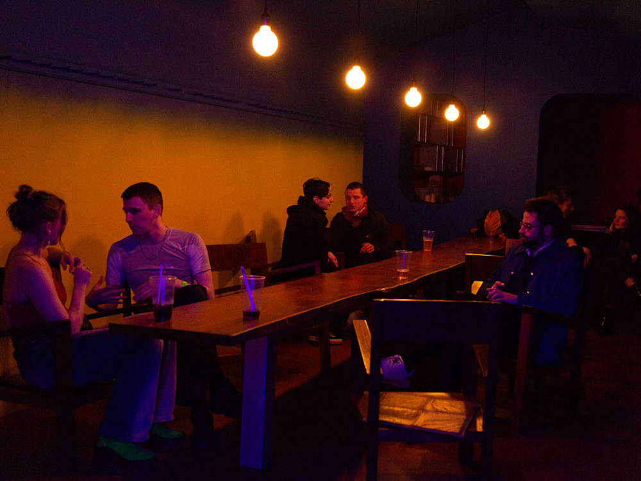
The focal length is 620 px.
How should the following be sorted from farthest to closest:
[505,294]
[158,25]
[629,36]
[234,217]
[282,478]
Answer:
[629,36] > [234,217] > [158,25] > [505,294] > [282,478]

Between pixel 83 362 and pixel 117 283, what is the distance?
2.42ft

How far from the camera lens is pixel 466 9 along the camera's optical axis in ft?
21.3

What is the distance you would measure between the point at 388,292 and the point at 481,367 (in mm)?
828

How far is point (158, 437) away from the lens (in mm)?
2930

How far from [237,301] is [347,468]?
0.90 metres

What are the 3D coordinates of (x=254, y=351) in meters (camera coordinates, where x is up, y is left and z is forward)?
(-0.45, 0.27, 2.51)

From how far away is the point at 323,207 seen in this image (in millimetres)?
4973

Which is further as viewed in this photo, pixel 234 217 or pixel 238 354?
pixel 234 217

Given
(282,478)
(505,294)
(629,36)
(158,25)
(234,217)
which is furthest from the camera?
(629,36)

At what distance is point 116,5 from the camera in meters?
3.91

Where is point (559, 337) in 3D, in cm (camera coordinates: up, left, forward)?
(-51, -126, 328)

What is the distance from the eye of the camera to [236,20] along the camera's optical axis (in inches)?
199

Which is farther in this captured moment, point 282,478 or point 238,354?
point 238,354

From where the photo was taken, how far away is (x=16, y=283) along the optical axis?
256 cm

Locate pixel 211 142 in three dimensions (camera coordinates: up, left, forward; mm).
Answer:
(773, 864, 4926)

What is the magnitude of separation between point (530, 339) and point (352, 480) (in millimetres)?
1130

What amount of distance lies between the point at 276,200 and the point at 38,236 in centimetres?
327

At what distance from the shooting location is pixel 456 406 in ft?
7.73

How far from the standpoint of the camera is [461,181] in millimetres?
8742

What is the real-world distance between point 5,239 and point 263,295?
1.54m

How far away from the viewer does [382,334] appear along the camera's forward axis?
208cm

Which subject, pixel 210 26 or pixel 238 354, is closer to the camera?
pixel 238 354
